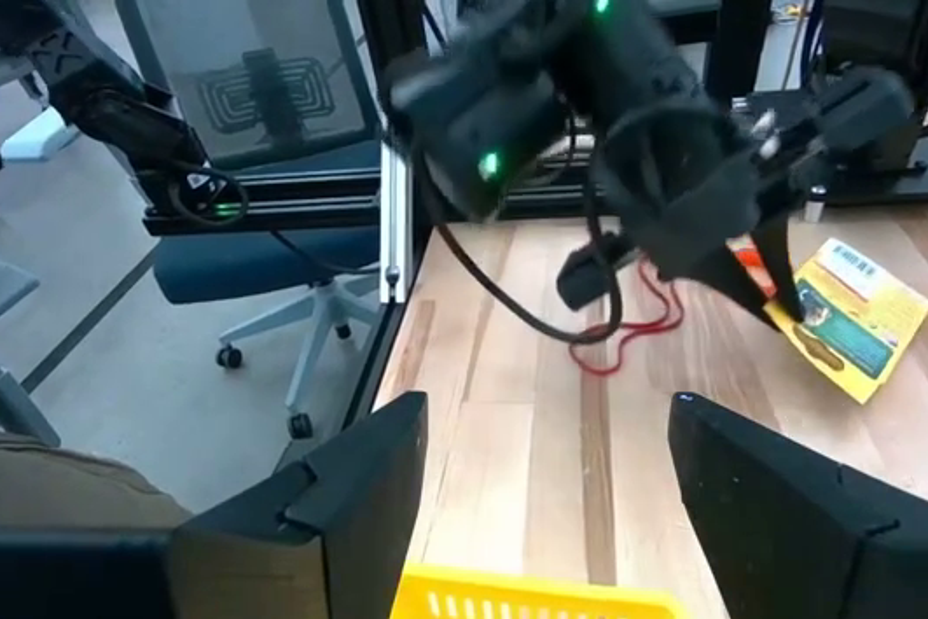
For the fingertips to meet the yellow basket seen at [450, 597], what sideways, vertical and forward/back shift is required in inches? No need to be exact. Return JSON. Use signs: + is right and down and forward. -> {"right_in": -1, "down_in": 5, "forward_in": 3}
